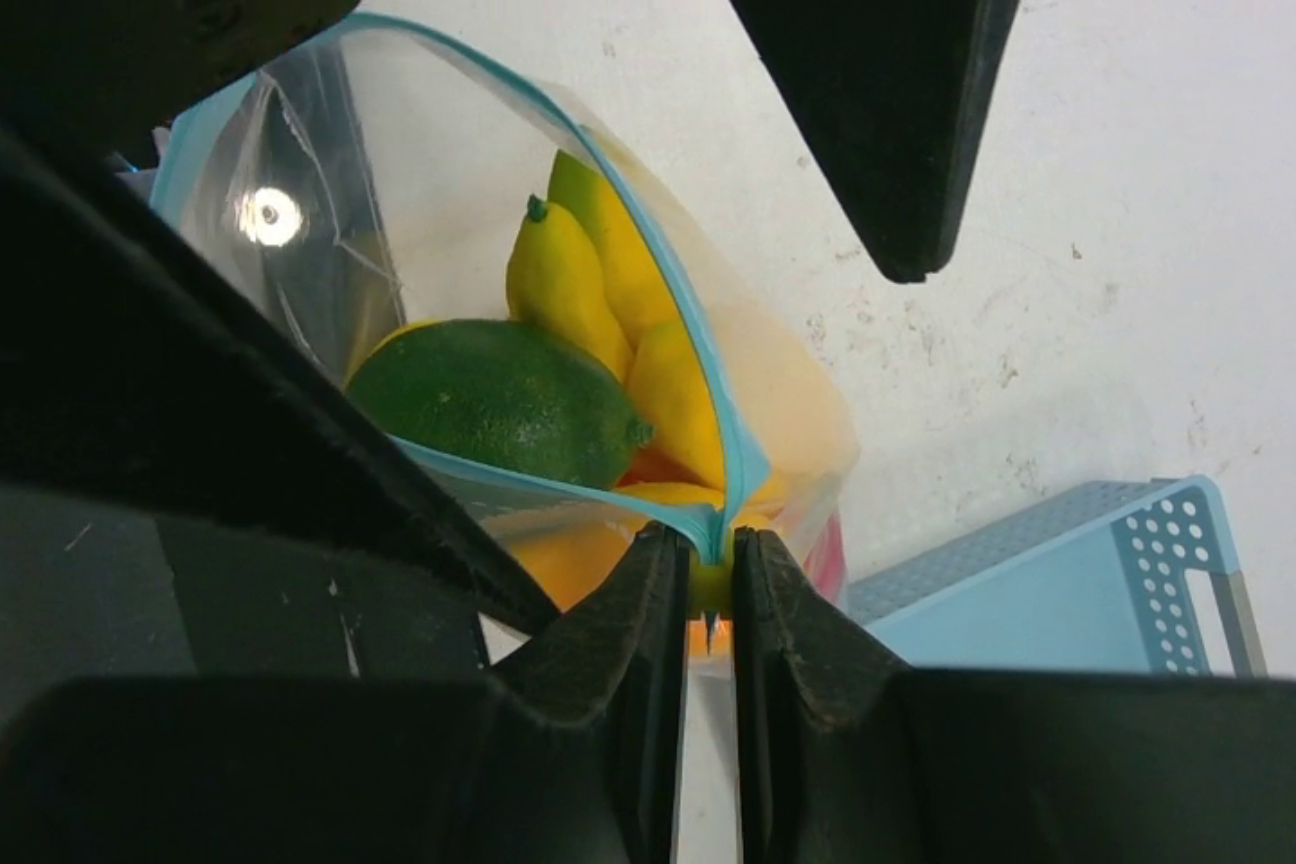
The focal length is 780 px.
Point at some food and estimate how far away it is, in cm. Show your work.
Position in the image: (558, 301)
Edges: (510, 312), (603, 279)
Apparent span = √((603 − 510)² + (312 − 279)²) = 99 px
Physical span ≈ 3.0 cm
Distance = focal length × physical span ÷ apparent span = 780 × 3.0 ÷ 99 = 23.6 cm
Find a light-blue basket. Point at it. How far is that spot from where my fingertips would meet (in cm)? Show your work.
Where the fingertips would meet: at (709, 527), depth ≈ 14.9 cm
Light-blue basket: at (1052, 593), depth ≈ 51.5 cm
Forward = object depth − fingertip depth = 51.5 − 14.9 = 36.6 cm
Right of the fingertips ≈ 21.9 cm
Down from the fingertips ≈ 8.9 cm
Straight-line distance = √(forward² + right² + down²) = √(36.6² + 21.9² + 8.9²) = 43.6 cm
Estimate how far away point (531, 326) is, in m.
0.224
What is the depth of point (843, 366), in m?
0.474
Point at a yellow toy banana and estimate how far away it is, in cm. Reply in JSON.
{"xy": [621, 260], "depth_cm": 22.3}
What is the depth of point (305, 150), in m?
0.392
